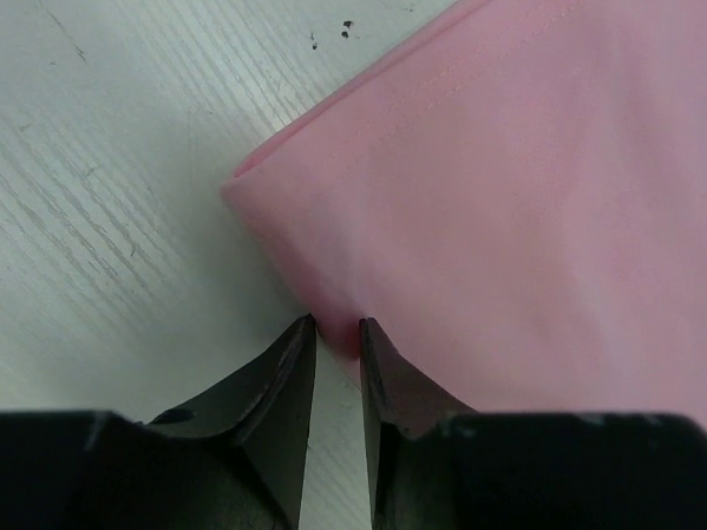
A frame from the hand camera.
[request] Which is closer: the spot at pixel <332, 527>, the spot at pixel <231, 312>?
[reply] The spot at pixel <231, 312>
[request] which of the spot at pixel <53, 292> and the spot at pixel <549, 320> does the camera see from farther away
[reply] The spot at pixel <549, 320>
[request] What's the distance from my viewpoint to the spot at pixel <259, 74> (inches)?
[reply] 5.1 inches
